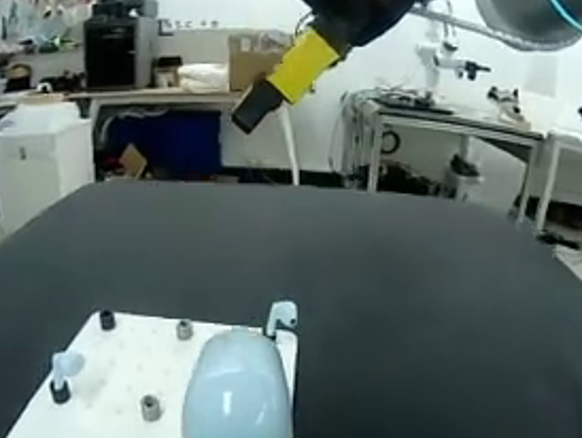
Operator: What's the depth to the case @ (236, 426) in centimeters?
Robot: approx. 7.4 cm
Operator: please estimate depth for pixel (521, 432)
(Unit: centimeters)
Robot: approx. 24.2 cm
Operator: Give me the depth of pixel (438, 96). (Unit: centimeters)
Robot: approx. 258.6 cm
